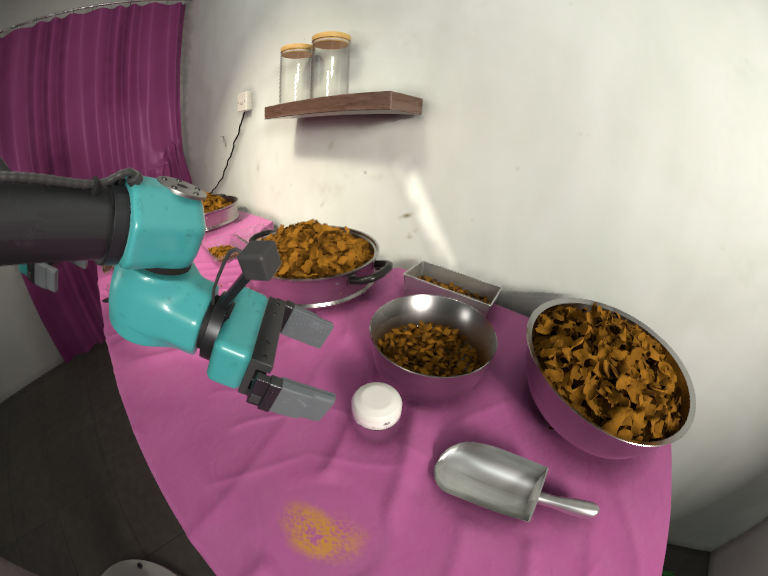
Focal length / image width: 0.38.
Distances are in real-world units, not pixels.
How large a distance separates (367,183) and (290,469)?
26.94 inches

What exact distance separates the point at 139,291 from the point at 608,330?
0.567m

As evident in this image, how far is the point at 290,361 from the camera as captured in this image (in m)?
0.460

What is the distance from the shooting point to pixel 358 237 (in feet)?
2.513

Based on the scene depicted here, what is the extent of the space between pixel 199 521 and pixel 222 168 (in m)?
1.473

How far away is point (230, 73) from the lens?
93.0 cm

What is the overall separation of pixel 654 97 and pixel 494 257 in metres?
0.496

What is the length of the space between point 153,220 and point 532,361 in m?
0.441

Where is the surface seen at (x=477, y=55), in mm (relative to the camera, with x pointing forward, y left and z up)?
(446, -192, 477)

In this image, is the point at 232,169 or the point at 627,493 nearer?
the point at 627,493

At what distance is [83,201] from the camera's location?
0.109m

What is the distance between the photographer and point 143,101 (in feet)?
3.486

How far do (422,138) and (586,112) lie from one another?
1.199ft

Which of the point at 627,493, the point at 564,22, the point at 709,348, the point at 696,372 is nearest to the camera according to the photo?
the point at 627,493

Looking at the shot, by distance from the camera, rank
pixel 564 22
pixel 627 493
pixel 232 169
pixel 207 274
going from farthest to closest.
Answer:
pixel 232 169 > pixel 207 274 > pixel 564 22 > pixel 627 493

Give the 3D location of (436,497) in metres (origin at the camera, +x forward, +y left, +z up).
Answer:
(0.276, -0.061, -0.244)

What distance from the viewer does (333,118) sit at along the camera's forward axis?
0.729 meters

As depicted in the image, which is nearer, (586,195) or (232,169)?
(586,195)

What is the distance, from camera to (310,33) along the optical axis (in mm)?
636

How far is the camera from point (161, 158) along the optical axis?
51.84 inches

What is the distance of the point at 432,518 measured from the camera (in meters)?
0.252

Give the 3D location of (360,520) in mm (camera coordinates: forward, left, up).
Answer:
(250, 26, -255)

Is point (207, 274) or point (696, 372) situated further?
point (207, 274)
